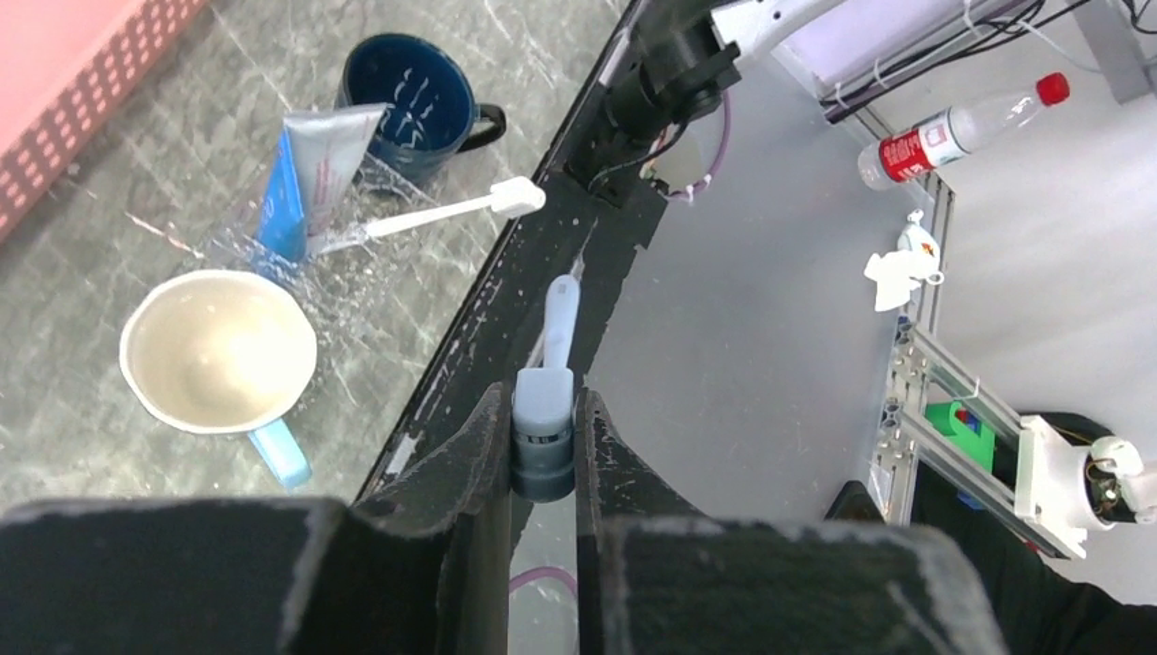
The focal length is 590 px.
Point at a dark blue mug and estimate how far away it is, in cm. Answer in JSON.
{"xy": [399, 74], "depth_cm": 42.7}
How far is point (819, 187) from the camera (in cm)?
74.7
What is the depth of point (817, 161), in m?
0.756
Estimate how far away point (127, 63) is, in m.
0.358
